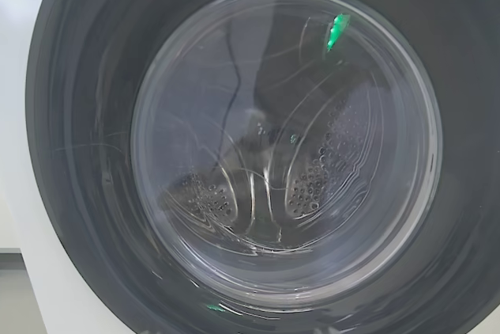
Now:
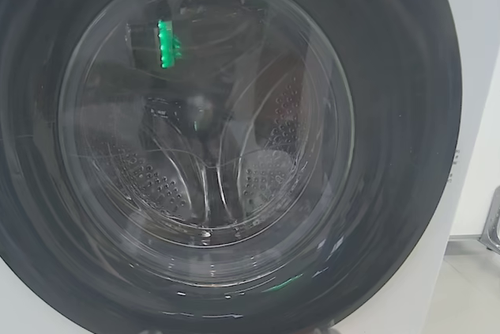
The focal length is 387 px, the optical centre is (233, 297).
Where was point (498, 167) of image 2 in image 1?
out of view
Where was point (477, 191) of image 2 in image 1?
out of view
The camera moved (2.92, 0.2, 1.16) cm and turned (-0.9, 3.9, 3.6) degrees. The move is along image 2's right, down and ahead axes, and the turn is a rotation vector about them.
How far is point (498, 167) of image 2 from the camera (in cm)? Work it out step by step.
Match in image 1: out of view, so can't triangulate
Depth by eye ≈ 105.4 cm
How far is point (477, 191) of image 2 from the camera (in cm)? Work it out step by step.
Match in image 1: out of view, so can't triangulate
Depth by eye ≈ 109.6 cm
